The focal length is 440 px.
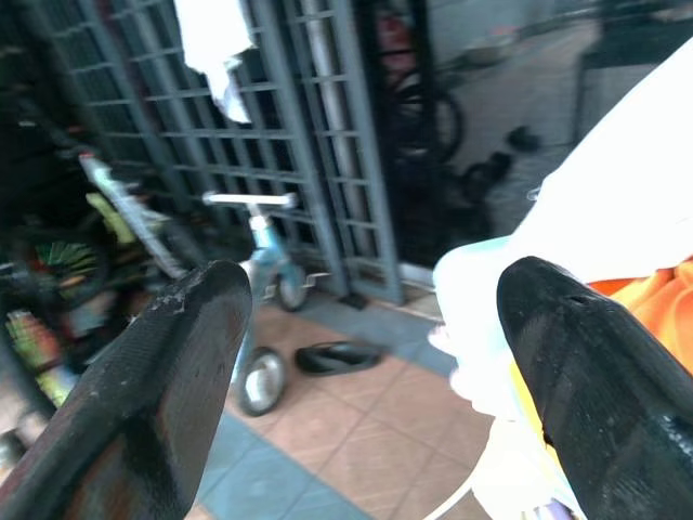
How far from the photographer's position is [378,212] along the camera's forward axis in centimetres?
116.1

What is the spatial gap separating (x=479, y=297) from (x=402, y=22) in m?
0.81

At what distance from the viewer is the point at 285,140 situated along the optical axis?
4.022 ft

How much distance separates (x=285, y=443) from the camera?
3.416ft

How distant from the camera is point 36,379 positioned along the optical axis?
953 mm

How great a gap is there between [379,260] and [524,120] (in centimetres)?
53.4

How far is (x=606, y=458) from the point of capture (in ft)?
0.21

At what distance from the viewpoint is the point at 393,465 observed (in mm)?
948

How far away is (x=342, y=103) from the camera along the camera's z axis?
1080mm

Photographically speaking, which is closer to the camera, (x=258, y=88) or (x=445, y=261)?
(x=445, y=261)

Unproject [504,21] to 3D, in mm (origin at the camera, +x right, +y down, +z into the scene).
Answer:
(314, -497, 903)

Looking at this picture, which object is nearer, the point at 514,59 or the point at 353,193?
the point at 514,59

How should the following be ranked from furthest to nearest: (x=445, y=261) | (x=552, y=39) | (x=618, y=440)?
1. (x=552, y=39)
2. (x=445, y=261)
3. (x=618, y=440)

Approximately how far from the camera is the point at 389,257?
1225mm

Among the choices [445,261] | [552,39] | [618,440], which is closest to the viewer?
[618,440]

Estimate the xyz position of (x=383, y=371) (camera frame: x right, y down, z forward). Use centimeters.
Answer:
(8.5, 28.5, 115.8)

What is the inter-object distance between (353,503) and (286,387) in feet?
1.19

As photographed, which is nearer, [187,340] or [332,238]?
[187,340]

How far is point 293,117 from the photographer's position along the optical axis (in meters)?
1.13

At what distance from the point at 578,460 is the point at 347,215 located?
121.8 centimetres

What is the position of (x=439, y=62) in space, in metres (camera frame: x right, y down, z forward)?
(0.200, -0.456, 1.003)

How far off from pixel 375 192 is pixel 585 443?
108.3cm

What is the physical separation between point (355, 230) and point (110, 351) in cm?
122.7
